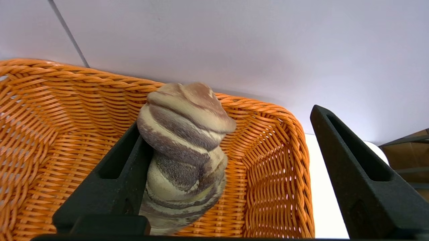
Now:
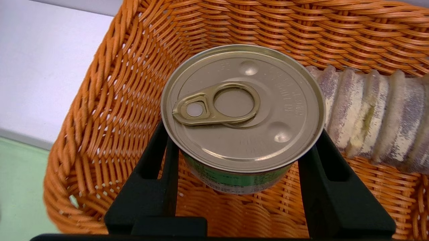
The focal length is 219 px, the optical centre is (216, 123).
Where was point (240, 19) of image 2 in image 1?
[88, 100]
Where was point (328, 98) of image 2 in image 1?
hidden
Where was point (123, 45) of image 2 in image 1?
out of view
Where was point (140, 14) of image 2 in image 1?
out of view
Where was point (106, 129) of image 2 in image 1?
out of view
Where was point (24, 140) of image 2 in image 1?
out of view
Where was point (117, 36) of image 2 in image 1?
out of view
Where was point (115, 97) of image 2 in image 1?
out of view
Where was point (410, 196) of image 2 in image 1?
[242, 219]
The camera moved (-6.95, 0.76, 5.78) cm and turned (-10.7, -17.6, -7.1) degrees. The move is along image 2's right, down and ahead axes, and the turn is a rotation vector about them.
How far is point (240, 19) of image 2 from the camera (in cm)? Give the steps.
Same point in image 1: (88, 100)
Lens distortion: small
With the camera's turn undone = (88, 100) rotated by (10.7, 17.6, 7.1) degrees = (169, 52)
Parallax in x = 169 − 240 = -71 px
Pixels from centre = 169 − 216 = -47 px
Depth = (focal length × move right − pixels from centre × move ahead) / parallax = (219 × (-6.95) − (-47) × 5.78) / (-71) = (-1522.05 − (-271.66)) / (-71) = -1250.39 / (-71) = 17.6 cm
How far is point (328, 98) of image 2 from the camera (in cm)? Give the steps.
Same point in image 1: hidden, so can't triangulate
Depth by eye ≈ 16.0 cm
